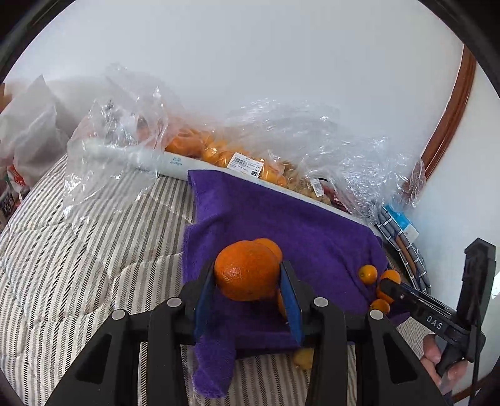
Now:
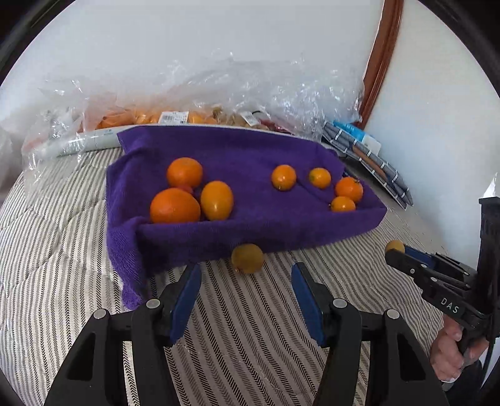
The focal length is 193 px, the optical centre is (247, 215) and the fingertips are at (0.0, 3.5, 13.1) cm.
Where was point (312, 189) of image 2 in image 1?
[359, 284]
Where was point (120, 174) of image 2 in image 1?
[200, 242]
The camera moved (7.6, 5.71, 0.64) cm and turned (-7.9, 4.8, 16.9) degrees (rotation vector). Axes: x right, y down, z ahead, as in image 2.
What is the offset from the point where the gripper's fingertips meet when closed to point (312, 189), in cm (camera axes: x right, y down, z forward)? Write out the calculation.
Match in image 1: (359, 284)
Lens distortion: too large to triangulate
Depth ~ 26.2 cm
Right of the camera ~ 9.3 cm
Down from the camera ~ -3.7 cm
From the fingertips = (right, down, depth) - fingertips = (9.3, -3.7, 26.2) - (0.0, 3.5, 13.1) = (9.3, -7.2, 13.1) cm
Between the fingers? no
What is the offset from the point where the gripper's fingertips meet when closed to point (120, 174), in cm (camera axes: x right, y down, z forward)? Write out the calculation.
Match in image 1: (200, 242)
Lens distortion: too large to triangulate
Depth ~ 15.3 cm
Right of the camera ~ -12.3 cm
Down from the camera ~ -4.0 cm
From the fingertips = (right, down, depth) - fingertips = (-12.3, -4.0, 15.3) - (0.0, 3.5, 13.1) = (-12.3, -7.5, 2.2) cm
Between the fingers? no
